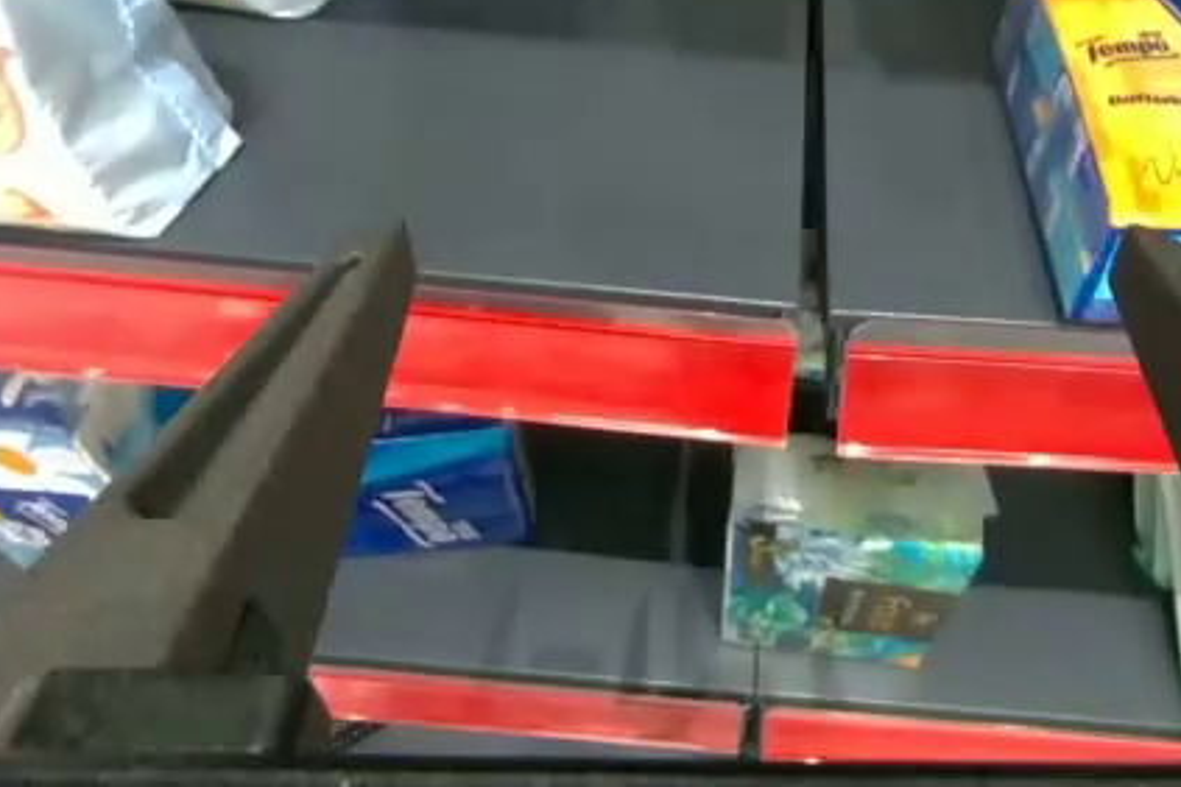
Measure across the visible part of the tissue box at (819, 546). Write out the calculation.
True span ≈ 13.1 cm
Opposite edges: (730, 534), (978, 568)
Apparent span = √((978 − 730)² + (568 − 534)²) = 250 px
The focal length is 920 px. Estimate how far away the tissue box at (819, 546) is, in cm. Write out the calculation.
Depth = focal length × true span ÷ apparent span = 920 × 13.1 ÷ 250 = 48.2 cm
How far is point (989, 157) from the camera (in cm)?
33.3
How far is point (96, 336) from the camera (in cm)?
29.5
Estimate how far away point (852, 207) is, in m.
0.314
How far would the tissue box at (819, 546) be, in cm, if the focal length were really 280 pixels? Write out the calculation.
Depth = focal length × true span ÷ apparent span = 280 × 13.1 ÷ 250 = 14.7 cm
